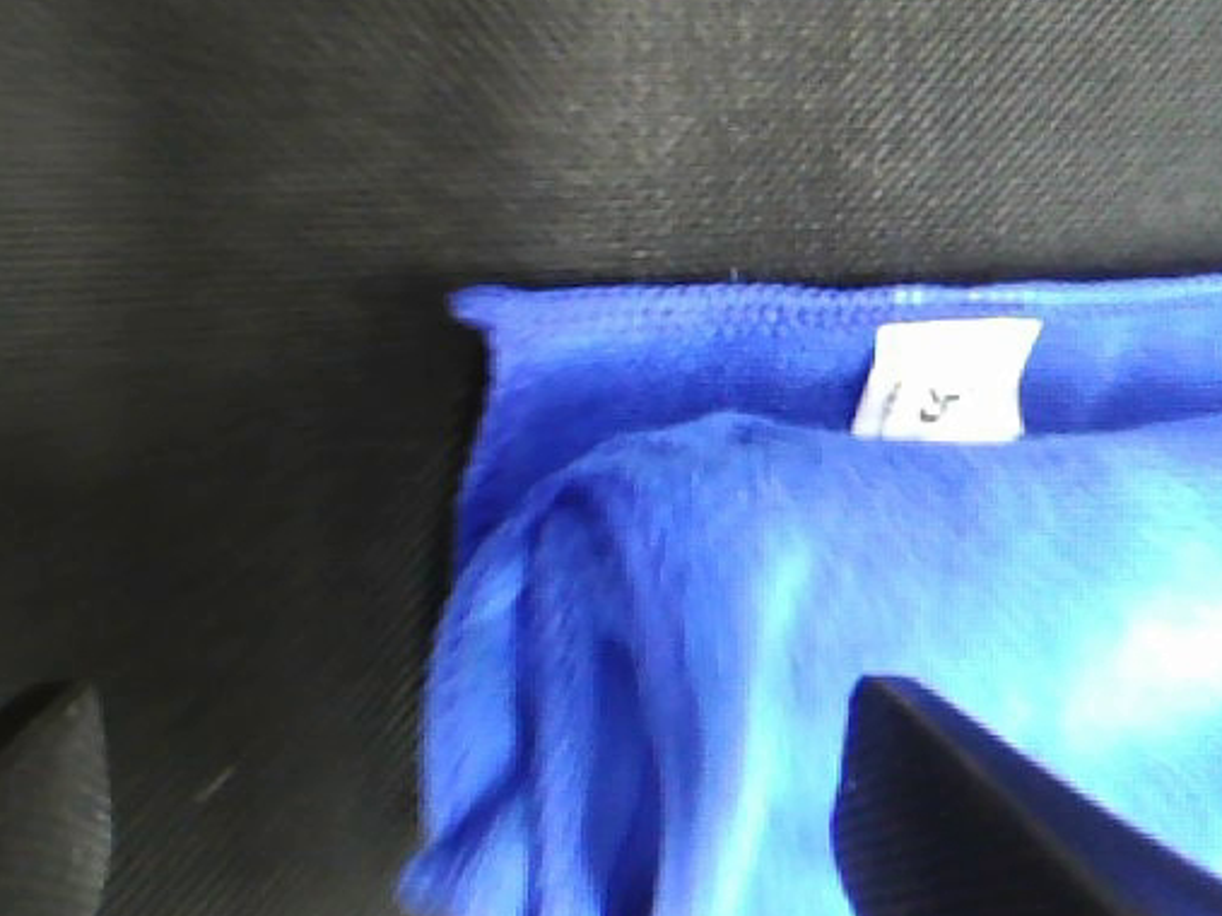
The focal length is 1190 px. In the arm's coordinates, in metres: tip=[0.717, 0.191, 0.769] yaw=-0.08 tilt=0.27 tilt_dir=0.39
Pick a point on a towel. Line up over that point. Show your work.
Towel: pixel (791, 625)
Where the gripper would land: (402, 629)
Error right in the image: about 0.040 m
Error up in the image: about 0.008 m
Image right, in the arm's axes = (cos(yaw), sin(yaw)) = (cos(-0.08), sin(-0.08)) = (0.997, -0.080)
Image up, in the arm's axes = (-sin(yaw), cos(yaw)) = (0.080, 0.997)
Move = error right * image right + error up * image up = 0.040 * (0.997, -0.080) + 0.008 * (0.080, 0.997) = (0.041, 0.005) m
Goal = tip + move = (0.717, 0.191) + (0.041, 0.005) = (0.758, 0.196) m
Length of the move = sqrt(0.041^2 + 0.005^2) = 0.041 m
Already lined up (within 0.02 m)? 0.041 >= 0.02, so no
